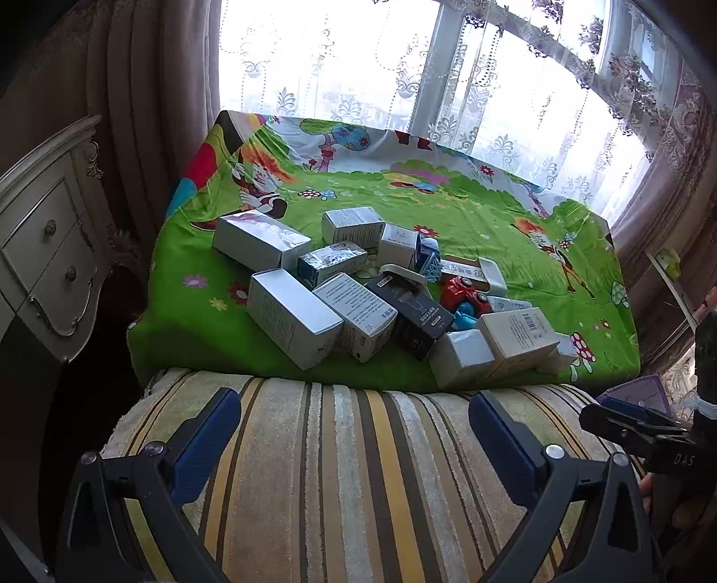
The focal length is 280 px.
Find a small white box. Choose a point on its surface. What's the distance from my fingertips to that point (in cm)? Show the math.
Where the fingertips would meet: at (353, 382), depth ≈ 13.1 cm
Small white box: at (292, 316), depth ≈ 20.6 cm
Forward = object depth - fingertip depth = 20.6 - 13.1 = 7.5 cm
Right of the fingertips ≈ -4.6 cm
Down from the fingertips ≈ -3.0 cm
Total distance = √(forward² + right² + down²) = √(7.5² + (-4.6)² + (-3.0)²) = 9.3 cm
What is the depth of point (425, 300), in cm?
25.2
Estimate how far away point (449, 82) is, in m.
0.54
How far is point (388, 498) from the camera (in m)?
0.11
